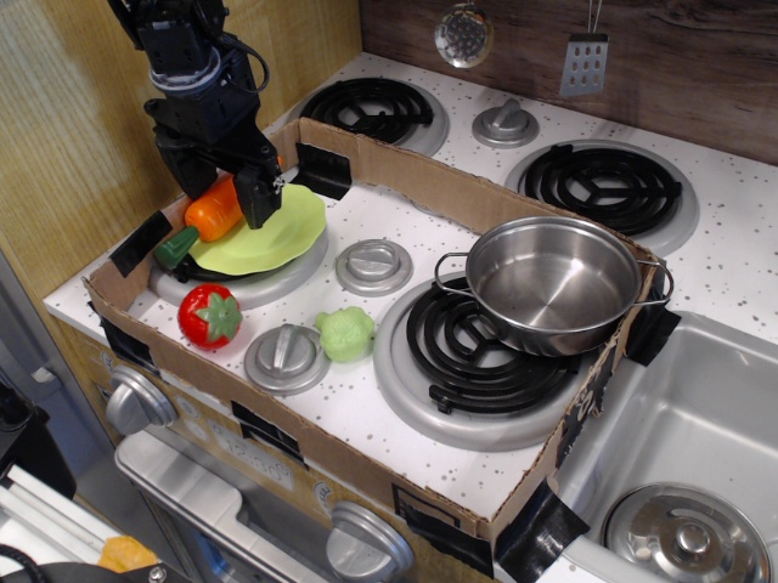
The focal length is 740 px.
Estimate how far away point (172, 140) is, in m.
0.47
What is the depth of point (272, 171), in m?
0.43
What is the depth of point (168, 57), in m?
0.39
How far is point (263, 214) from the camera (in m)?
0.47
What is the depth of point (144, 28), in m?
0.38
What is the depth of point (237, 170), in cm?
44.8
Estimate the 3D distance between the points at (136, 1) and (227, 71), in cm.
5.8
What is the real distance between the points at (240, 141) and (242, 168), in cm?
1.6
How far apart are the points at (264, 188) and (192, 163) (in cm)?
7.0
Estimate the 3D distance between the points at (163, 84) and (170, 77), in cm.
0.7
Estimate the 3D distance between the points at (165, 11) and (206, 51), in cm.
3.0
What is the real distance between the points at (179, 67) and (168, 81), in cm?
1.0
